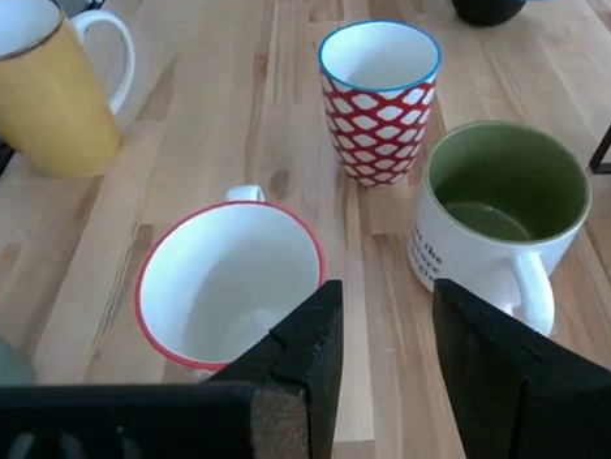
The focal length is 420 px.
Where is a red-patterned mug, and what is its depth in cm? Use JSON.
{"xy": [381, 101], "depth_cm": 27.0}
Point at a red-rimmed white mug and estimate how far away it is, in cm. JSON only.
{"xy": [229, 283], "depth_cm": 25.2}
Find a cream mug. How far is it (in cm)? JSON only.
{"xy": [24, 86], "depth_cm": 29.0}
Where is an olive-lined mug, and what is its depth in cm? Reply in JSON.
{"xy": [499, 204], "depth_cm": 32.1}
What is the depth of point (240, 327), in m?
0.284
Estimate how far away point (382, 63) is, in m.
0.326
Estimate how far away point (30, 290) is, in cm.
30.2
